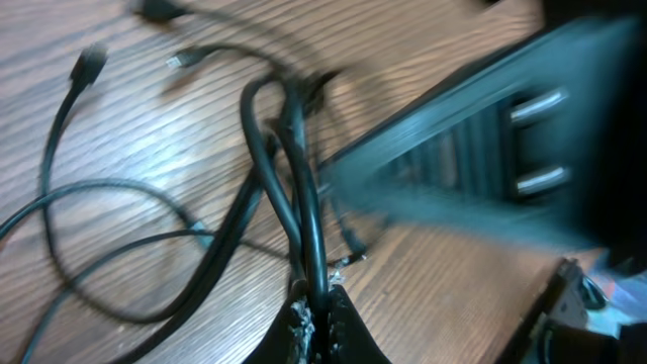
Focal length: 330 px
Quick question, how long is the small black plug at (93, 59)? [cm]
3.2 centimeters
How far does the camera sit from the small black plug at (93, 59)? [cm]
22.5 centimeters
